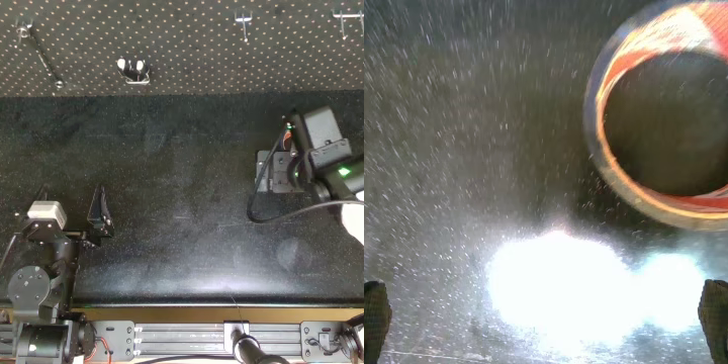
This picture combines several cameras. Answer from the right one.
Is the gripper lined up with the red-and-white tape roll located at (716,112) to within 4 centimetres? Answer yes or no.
No.
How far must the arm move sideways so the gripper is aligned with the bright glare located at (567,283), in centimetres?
Just about 1.1 centimetres to the right.
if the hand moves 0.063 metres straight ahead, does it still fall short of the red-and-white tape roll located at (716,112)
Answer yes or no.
Yes.
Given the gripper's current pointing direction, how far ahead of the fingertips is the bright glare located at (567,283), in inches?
Still 2.7 inches.
